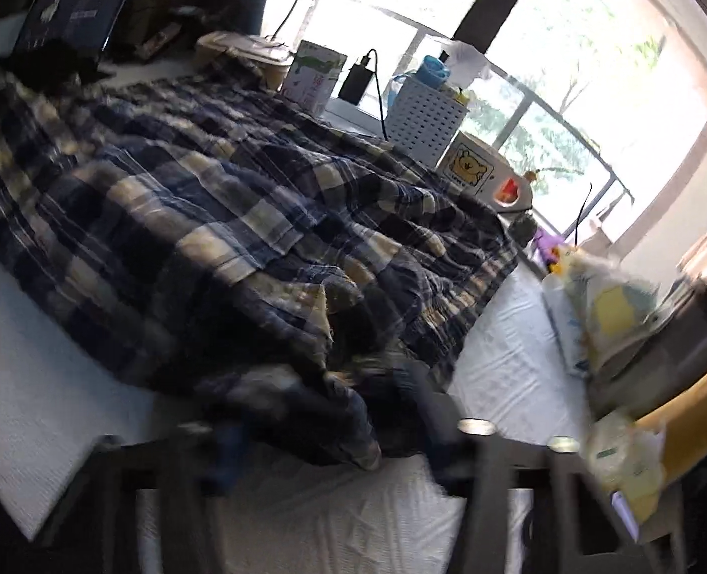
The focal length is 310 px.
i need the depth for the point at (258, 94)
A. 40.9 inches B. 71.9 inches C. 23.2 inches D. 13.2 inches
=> D.
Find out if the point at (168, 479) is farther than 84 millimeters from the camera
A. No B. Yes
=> A.
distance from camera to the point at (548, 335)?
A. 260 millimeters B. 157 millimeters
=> A.
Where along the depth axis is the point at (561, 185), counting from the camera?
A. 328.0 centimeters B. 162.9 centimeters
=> B.
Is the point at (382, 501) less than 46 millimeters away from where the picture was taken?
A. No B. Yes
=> A.
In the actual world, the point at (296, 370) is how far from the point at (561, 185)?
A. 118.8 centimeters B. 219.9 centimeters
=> B.
